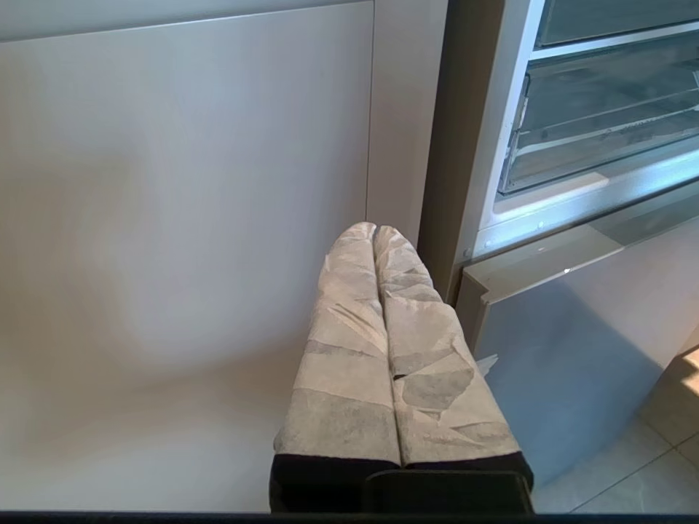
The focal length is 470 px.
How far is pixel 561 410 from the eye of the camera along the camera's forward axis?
837 mm

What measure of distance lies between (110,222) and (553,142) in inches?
18.89

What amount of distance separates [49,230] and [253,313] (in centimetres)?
19.3

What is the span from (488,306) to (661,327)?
51.1cm

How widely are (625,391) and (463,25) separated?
86.5 cm

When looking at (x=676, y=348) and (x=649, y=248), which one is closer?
(x=649, y=248)

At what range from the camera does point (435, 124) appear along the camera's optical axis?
46.7cm

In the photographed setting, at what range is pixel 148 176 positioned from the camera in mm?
327

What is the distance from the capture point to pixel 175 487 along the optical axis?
569 millimetres

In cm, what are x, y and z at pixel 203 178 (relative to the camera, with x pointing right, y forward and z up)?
(-10.9, 34.9, 6.2)

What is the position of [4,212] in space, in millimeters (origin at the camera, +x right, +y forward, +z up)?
(-222, 294, 32)

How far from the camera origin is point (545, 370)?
68.4 cm

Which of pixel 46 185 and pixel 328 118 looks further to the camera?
pixel 328 118

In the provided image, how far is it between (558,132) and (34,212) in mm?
528

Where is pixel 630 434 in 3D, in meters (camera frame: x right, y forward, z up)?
(0.739, 1.269, -0.457)

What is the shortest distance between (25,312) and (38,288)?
0.024 meters

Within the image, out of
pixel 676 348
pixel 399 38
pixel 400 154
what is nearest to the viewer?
pixel 399 38

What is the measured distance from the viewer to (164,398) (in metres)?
0.465

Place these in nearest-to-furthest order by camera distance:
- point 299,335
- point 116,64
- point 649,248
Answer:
point 116,64 → point 299,335 → point 649,248

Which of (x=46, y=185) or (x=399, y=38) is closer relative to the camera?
(x=46, y=185)

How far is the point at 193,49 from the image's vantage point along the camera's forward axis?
0.968 ft

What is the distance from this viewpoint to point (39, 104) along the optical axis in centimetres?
27.0

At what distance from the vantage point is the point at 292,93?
34.4 cm
